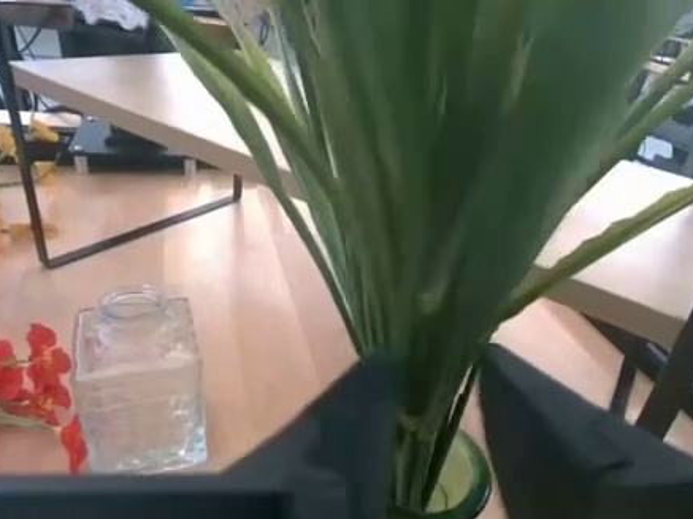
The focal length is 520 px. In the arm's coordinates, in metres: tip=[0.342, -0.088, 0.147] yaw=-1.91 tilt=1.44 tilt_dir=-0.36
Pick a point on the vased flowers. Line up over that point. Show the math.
Vased flowers: pixel (428, 238)
Where the gripper would land: (441, 390)
Offset right in the picture ≈ -0.010 m
Offset up in the picture ≈ -0.008 m, ignoring height (the point only appears above the landing spot because of the viewpoint)
Picture right, in the arm's axes = (cos(yaw), sin(yaw)) = (cos(-1.91), sin(-1.91)) = (-0.333, -0.943)
Picture up, in the arm's axes = (-sin(yaw), cos(yaw)) = (0.943, -0.333)
Move = offset right · picture right + offset up · picture up = -0.010 · (-0.333, -0.943) + (-0.008) · (0.943, -0.333) = (-0.004, 0.012) m
New position = tip + move = (0.342, -0.088) + (-0.004, 0.012) = (0.338, -0.076) m
Length of the move = √((-0.004)² + 0.012²) = 0.013 m
Lined up before moving (within 0.02 m)? 0.013 < 0.02, so yes
